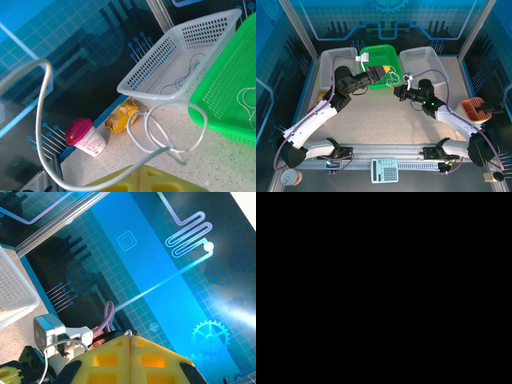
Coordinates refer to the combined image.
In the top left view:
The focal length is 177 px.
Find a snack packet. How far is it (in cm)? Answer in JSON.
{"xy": [121, 115], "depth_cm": 55.1}
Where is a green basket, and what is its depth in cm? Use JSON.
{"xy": [226, 84], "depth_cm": 38.3}
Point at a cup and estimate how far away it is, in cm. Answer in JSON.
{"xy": [86, 136], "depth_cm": 50.9}
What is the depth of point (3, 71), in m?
0.560
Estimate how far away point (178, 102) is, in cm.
39.2
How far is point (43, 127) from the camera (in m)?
0.665
